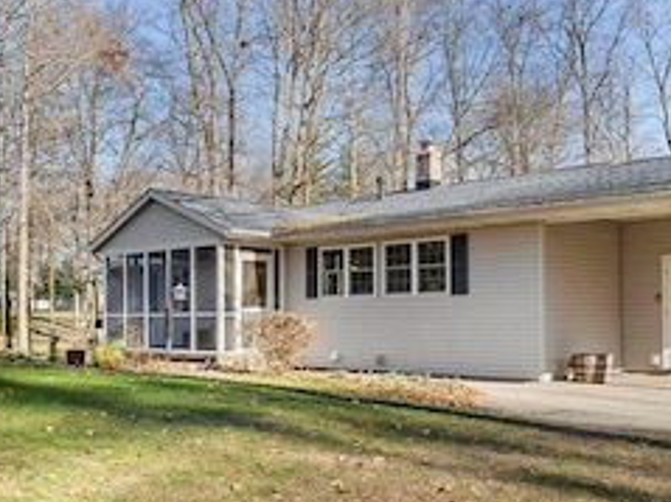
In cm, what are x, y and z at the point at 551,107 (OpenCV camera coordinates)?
(772, -511, 3421)

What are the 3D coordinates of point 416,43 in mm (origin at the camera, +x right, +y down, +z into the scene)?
(2659, -6937, 31702)

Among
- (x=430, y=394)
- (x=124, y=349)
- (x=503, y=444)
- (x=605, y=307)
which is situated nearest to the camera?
(x=503, y=444)

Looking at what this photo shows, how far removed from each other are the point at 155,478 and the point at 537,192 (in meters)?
11.3

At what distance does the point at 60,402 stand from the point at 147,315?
1134 centimetres

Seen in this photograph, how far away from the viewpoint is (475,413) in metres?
9.92

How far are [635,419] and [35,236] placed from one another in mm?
29600

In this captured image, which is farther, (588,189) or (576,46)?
(576,46)

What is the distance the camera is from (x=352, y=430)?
7689 millimetres

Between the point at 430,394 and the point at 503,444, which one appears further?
the point at 430,394

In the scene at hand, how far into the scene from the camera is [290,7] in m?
30.3

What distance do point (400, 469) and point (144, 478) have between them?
1.73 m

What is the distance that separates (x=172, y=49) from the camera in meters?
32.3

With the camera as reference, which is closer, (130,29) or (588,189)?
(588,189)

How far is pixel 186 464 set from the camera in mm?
5830

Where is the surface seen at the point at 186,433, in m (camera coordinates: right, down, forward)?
(-1.16, 1.41, 6.96)

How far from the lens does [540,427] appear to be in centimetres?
879

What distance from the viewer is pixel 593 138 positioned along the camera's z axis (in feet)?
113

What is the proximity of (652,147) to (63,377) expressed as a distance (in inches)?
1113

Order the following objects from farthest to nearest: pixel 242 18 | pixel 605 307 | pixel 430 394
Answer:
pixel 242 18 → pixel 605 307 → pixel 430 394

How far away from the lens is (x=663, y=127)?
34545 millimetres

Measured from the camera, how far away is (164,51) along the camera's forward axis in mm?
32452

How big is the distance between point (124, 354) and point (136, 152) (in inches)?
700
